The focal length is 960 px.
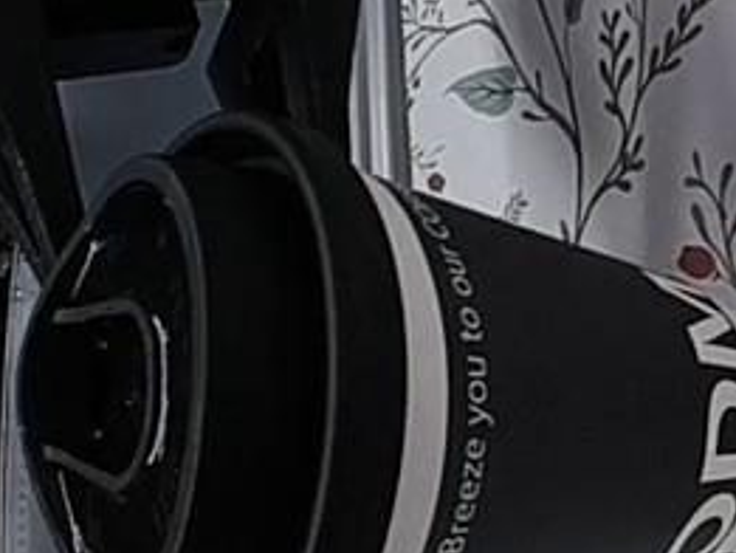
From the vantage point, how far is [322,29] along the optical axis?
0.631 feet

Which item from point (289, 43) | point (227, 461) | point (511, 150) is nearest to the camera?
point (227, 461)

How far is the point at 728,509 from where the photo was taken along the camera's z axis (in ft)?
0.538

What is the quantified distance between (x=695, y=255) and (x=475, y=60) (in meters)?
0.107

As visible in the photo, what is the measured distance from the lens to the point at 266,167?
0.133m

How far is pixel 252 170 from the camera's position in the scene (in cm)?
13.3

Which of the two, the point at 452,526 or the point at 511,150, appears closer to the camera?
the point at 452,526

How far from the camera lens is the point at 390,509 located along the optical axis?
116 millimetres

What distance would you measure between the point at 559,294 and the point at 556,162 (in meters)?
0.109

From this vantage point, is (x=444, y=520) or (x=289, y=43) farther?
(x=289, y=43)

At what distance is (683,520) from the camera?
0.508 feet

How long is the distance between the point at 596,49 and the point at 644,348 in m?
0.113

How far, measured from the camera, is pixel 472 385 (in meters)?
0.124

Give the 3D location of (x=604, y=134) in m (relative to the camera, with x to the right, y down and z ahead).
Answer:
(0.058, -0.035, 0.231)

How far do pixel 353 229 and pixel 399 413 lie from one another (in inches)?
0.92

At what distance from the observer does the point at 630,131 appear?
0.224 meters

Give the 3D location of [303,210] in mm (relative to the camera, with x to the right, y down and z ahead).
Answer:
(-9, -9, 127)

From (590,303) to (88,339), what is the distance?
81mm

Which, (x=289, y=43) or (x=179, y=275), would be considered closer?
(x=179, y=275)

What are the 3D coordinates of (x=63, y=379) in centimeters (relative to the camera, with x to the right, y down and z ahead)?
(-5.2, 1.8, 15.8)

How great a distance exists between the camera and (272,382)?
0.380 feet

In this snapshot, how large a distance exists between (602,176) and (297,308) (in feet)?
0.434

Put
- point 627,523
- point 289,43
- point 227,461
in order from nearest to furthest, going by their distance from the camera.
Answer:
point 227,461 → point 627,523 → point 289,43
